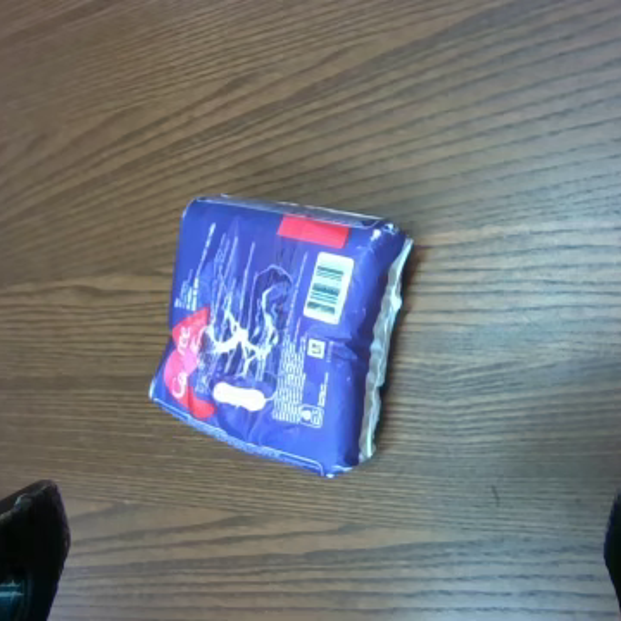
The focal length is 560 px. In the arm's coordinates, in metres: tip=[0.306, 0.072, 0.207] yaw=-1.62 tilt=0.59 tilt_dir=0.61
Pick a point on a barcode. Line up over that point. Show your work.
Barcode: at (332, 273)
Spot straight below the gripper: (491, 386)
Error right in the picture: about -0.070 m
Error up in the picture: about 0.058 m
Picture right, in the arm's axes = (cos(yaw), sin(yaw)) = (cos(-1.62), sin(-1.62)) = (-0.049, -0.999)
Picture up, in the arm's axes = (-sin(yaw), cos(yaw)) = (0.999, -0.049)
Move = error right * picture right + error up * picture up = -0.070 * (-0.049, -0.999) + 0.058 * (0.999, -0.049) = (0.061, 0.067) m
New position = tip + move = (0.306, 0.072) + (0.061, 0.067) = (0.367, 0.139) m
Distance to move = sqrt(0.061^2 + 0.067^2) = 0.091 m
Lined up before the move (within 0.02 m)? 0.091 >= 0.02, so no
